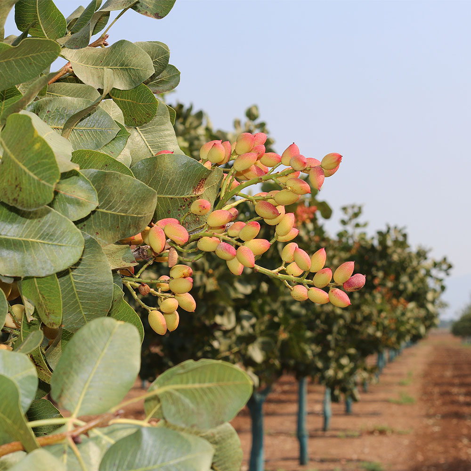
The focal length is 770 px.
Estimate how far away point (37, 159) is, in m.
0.56
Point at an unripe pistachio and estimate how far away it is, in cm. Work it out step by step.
Pixel: (157, 239)
Edge pixels: (155, 225), (158, 253)
Apparent span = √((158 − 155)² + (253 − 225)²) = 28 px
Actual span ≈ 2.4 cm
Distance from the camera = focal length × actual span / apparent span = 770 × 2.4 / 28 = 66.0 cm
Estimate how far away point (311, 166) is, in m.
0.68
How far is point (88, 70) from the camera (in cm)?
73.2
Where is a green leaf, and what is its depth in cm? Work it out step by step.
Pixel: (198, 394)
Edge pixels: (144, 402), (251, 385)
Apparent span = √((251 − 144)² + (402 − 385)²) = 108 px
Actual span ≈ 7.3 cm
Distance from the camera = focal length × actual span / apparent span = 770 × 7.3 / 108 = 52.0 cm
